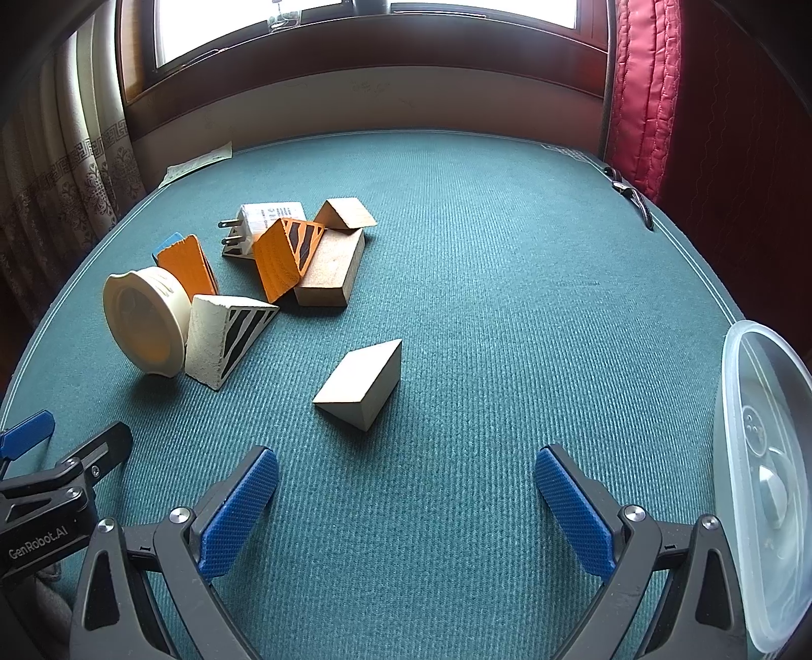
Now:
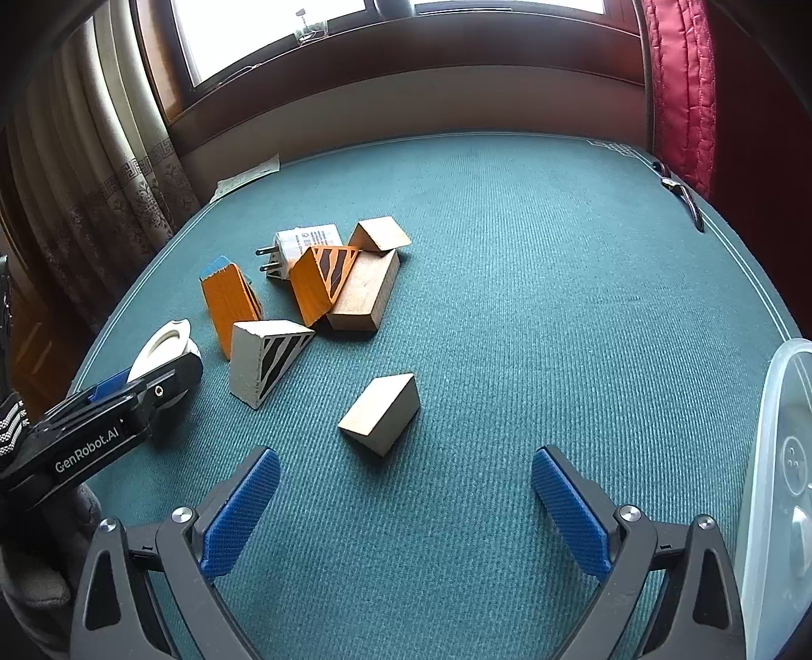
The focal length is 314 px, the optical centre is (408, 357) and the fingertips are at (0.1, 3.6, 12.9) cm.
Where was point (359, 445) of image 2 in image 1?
[338, 421]
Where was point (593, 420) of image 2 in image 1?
[570, 388]
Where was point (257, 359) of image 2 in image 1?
[221, 332]
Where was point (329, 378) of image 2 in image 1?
[298, 354]
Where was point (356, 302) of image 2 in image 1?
[326, 276]
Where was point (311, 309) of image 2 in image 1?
[276, 284]
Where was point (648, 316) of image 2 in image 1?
[608, 299]
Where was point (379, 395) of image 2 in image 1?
[361, 365]
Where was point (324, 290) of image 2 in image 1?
[293, 262]
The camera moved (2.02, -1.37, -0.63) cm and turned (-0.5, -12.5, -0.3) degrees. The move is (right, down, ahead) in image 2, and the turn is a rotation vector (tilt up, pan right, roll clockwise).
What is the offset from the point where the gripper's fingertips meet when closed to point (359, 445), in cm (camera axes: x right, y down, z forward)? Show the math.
Match in image 1: (338, 421)
Lens distortion: small
With the camera's turn undone = (338, 421) rotated by (0.5, 12.5, 0.3) degrees = (407, 416)
Parallax in x = 407 - 359 = 48 px
Pixels from centre = 407 - 408 = -1 px
Depth = (focal length * move right - pixels from centre * move ahead) / parallax = (314 * 2.02 - (-1) * (-0.63)) / 48 = (634.28 - 0.63) / 48 = 633.65 / 48 = 13.2 cm
Right of the camera ~ -2.1 cm
Down from the camera ~ 3.9 cm
Offset = (right, down, depth) - fingertips = (-2.1, 3.9, 13.2) - (0.1, 3.6, 12.9) = (-2.2, 0.3, 0.3) cm
Would closing now pinch that exact spot? maybe
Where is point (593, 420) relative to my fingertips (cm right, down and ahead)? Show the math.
Match in image 1: (570, 388)
Lens distortion: too large to triangulate
Depth by eye ~ 11.7 cm
Right of the camera ~ 8.0 cm
Down from the camera ~ 2.7 cm
Offset = (right, down, depth) - fingertips = (8.0, 2.7, 11.7) - (0.1, 3.6, 12.9) = (7.9, -0.9, -1.2) cm
Would closing now pinch that exact spot? no
